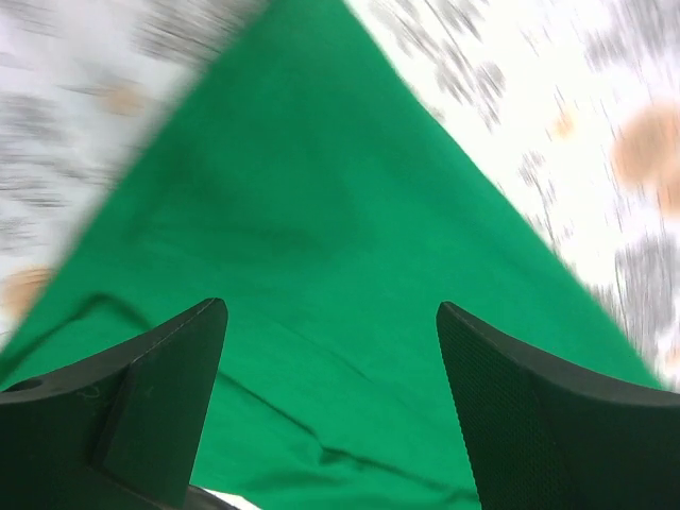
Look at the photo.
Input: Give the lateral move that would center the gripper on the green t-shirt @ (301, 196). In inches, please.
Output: 0.5 in left
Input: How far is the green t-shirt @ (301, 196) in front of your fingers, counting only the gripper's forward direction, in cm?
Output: 6.1 cm
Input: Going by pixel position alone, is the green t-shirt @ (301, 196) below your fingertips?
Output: no
